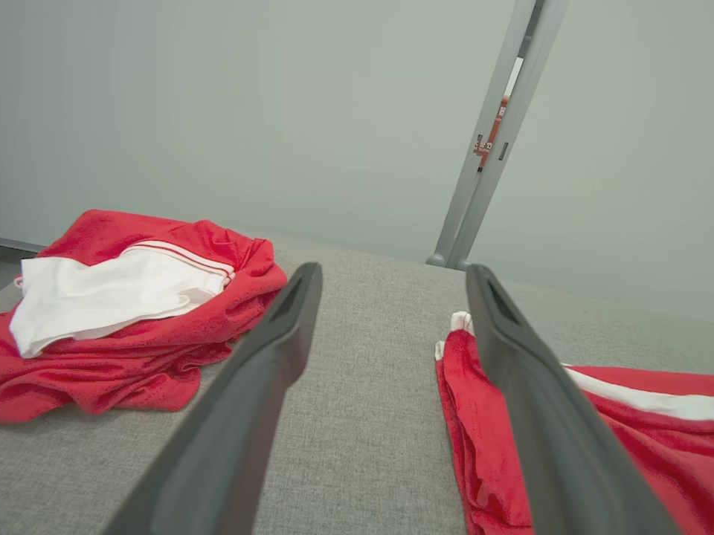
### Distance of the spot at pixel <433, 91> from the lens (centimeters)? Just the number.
62.0

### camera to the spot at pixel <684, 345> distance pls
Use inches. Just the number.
16.3

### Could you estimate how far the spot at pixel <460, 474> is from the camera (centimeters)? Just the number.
22.2

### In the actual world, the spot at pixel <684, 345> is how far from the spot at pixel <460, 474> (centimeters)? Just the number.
39.3

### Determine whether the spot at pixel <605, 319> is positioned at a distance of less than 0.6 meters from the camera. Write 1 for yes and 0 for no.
1

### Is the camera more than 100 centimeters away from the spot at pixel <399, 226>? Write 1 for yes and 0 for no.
0

